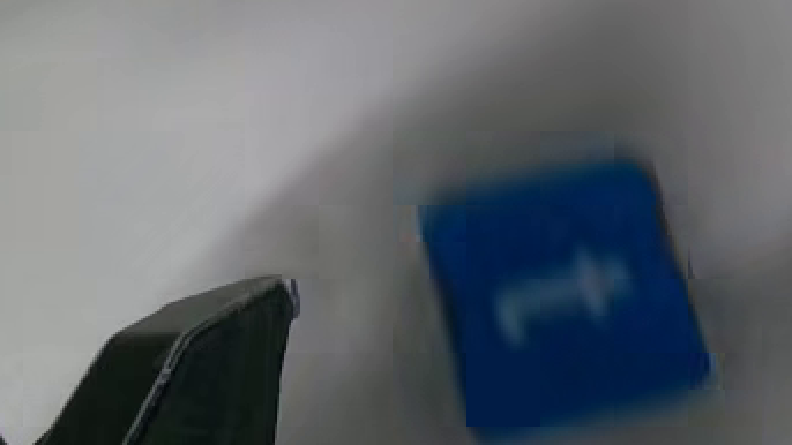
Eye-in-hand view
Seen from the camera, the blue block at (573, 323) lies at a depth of 0.12 metres.
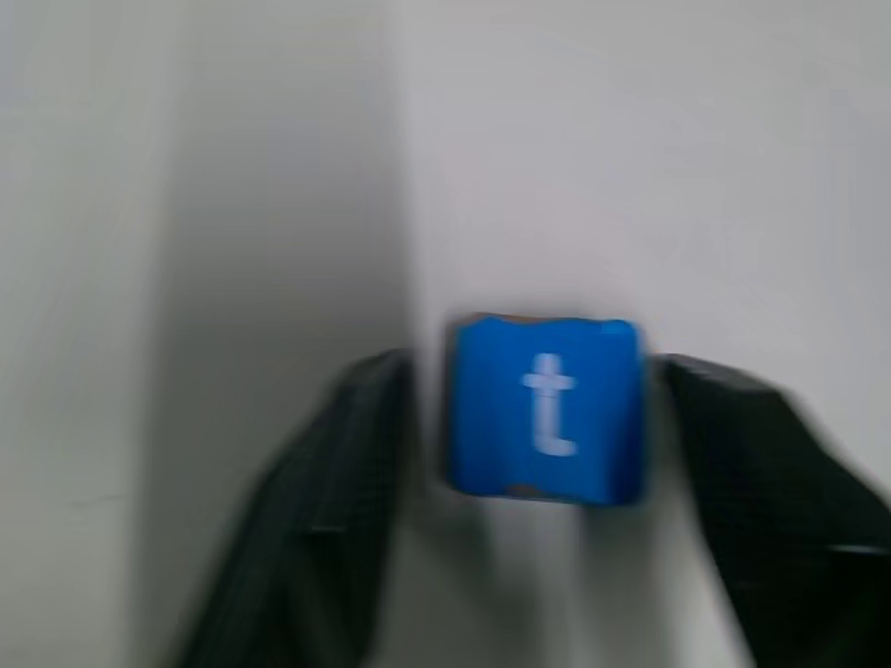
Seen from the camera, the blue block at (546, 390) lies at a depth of 0.09 metres.
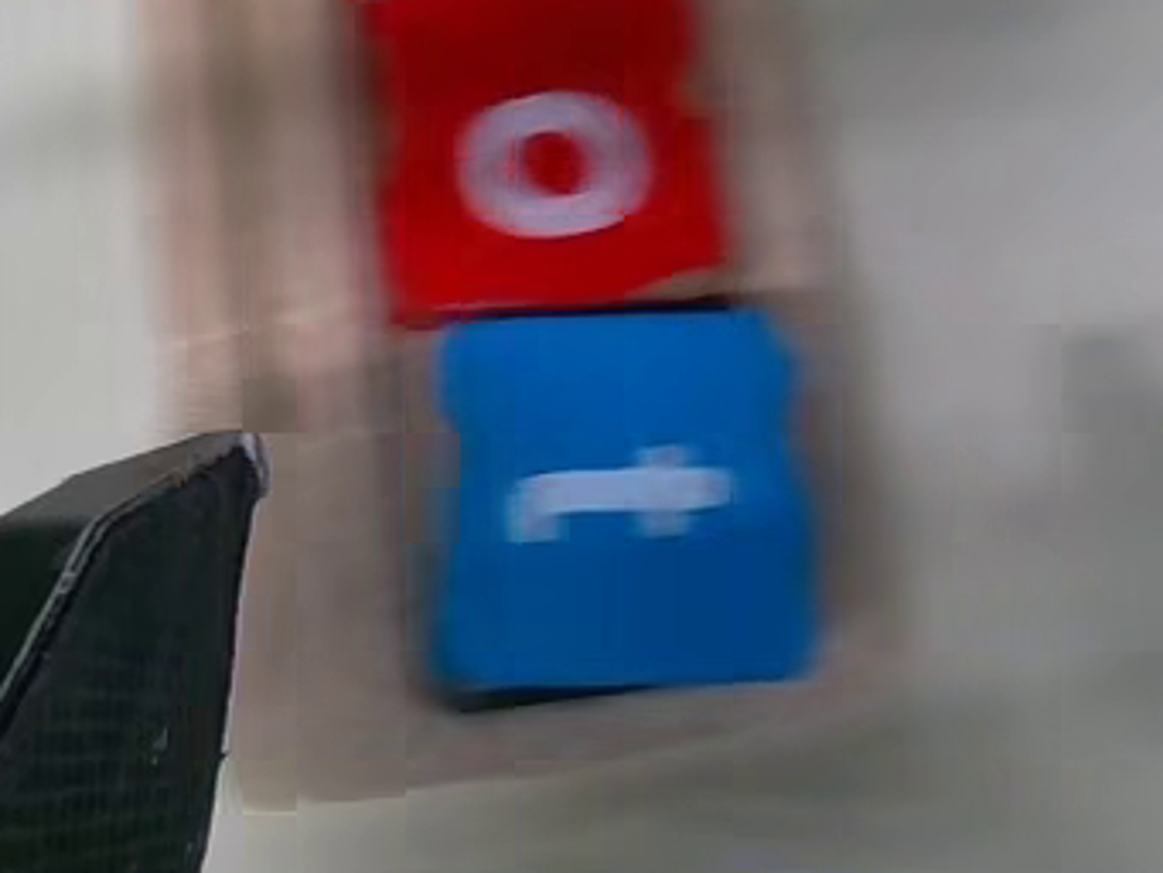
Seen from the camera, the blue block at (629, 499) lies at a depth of 0.12 metres.
